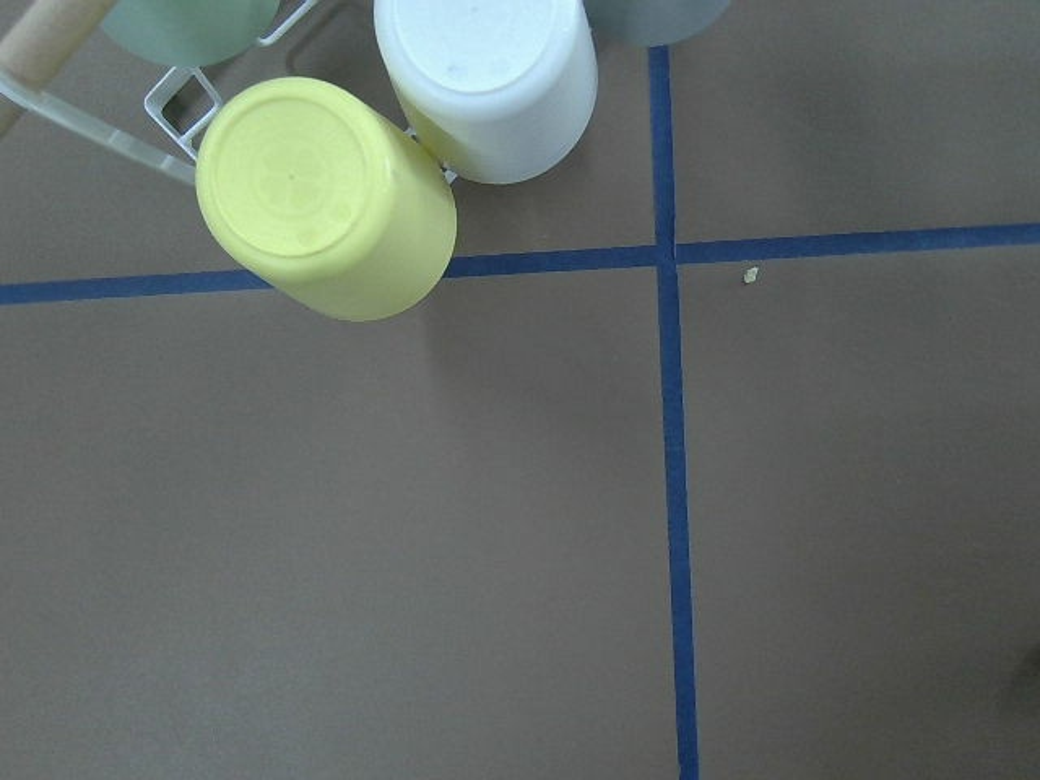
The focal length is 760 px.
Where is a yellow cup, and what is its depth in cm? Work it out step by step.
Location: (319, 195)
Endpoints: (269, 283), (382, 118)
Size in pixels = sqrt((382 - 269)^2 + (283 - 118)^2) = 200 px
True size: about 5.7 cm
Distance = focal length * true size / size in pixels = 760 * 5.7 / 200 = 21.7 cm
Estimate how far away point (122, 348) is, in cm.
37.7
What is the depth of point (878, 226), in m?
0.355
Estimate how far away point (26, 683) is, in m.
0.389
